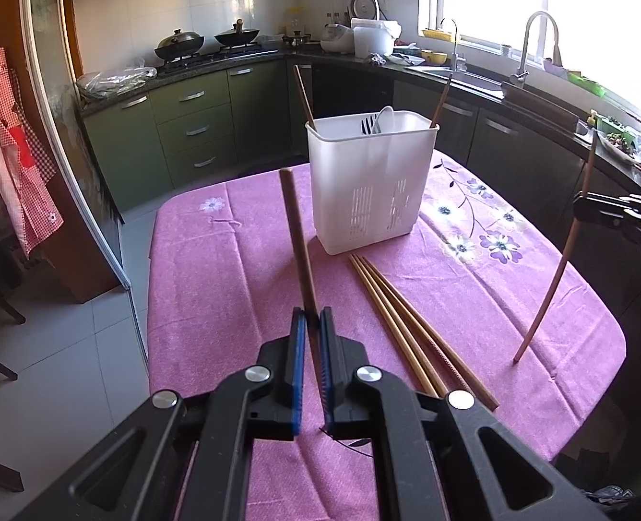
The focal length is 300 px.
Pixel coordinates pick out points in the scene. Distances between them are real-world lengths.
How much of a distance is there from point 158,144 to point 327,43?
3.687 feet

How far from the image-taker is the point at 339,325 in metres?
0.303

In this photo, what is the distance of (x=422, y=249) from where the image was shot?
380 mm

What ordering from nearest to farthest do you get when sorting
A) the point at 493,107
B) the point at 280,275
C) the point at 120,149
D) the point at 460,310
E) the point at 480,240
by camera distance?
the point at 460,310
the point at 280,275
the point at 480,240
the point at 493,107
the point at 120,149

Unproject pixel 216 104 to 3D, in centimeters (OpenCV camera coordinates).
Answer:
(-60.9, -90.9, 148.1)

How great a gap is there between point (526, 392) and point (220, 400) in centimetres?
30.9

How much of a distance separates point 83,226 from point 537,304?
1.396 metres

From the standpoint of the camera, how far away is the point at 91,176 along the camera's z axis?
1135mm

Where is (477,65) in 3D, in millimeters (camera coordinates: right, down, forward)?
(823, -983, 1111)

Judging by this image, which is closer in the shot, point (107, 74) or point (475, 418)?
point (475, 418)

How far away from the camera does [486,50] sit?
1030 mm

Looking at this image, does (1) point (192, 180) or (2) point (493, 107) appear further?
(1) point (192, 180)

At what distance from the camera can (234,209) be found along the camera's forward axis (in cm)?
44.8

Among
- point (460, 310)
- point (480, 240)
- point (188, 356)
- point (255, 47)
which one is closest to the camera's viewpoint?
point (188, 356)

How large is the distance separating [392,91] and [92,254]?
147.4 cm

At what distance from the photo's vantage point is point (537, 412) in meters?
0.212

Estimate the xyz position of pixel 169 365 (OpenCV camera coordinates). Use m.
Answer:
(-0.155, 0.111, 0.264)

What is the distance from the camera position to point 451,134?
94.0 cm

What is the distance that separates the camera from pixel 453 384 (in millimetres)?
249

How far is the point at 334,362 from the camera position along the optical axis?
0.297ft

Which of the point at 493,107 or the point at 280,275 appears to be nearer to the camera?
the point at 280,275

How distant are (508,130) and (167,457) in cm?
103.9

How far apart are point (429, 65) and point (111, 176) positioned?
6.036 ft
